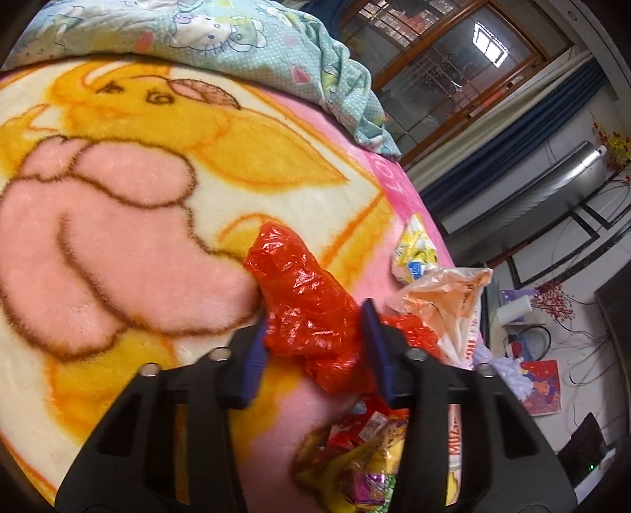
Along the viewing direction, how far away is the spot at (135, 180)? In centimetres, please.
The camera is 11.1 centimetres from the spot at (135, 180).
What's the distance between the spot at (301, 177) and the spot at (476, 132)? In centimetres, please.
It comes to 202.9 centimetres.
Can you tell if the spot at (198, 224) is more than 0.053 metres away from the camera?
yep
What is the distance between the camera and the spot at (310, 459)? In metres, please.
0.095 metres.
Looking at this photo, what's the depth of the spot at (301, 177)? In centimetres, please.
I'd estimate 21.0 centimetres.
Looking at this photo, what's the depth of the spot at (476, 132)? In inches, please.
It's 57.8 inches away.
